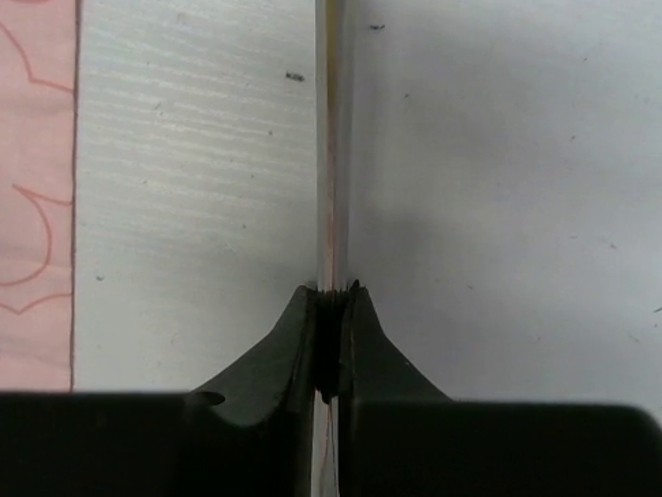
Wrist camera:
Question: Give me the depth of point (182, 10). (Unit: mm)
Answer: Around 121 mm

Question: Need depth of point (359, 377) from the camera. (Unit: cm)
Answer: Around 8.5 cm

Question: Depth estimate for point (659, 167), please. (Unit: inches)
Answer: Around 5.2 in

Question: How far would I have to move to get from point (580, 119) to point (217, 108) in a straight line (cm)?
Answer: Around 8.9 cm

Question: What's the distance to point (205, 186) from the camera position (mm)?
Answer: Around 139 mm

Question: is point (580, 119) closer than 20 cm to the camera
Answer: Yes

